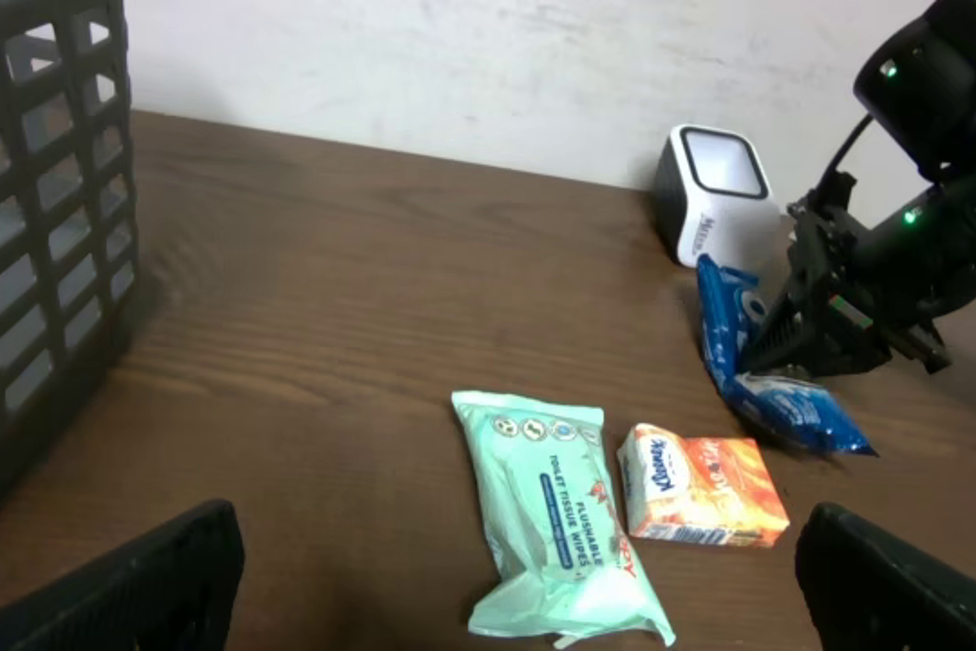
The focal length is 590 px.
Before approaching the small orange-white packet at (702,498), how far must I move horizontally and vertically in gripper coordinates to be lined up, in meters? It's 0.089m right and 0.122m down.
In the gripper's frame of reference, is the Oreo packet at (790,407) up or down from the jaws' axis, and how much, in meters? The up/down offset of the Oreo packet at (790,407) from the tool axis, in the end effector's frame, is 0.119m down.
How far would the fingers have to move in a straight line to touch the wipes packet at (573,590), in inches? 6.0in from the fingertips.
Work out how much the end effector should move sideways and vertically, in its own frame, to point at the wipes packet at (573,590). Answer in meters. It's 0.024m right and 0.122m down in the gripper's frame.
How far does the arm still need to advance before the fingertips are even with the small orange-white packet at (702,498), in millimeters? I'd say 142mm.
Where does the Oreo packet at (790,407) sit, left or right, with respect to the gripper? Right, as far as I can tell.
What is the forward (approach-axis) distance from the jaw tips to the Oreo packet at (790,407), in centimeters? Something like 21.4cm.
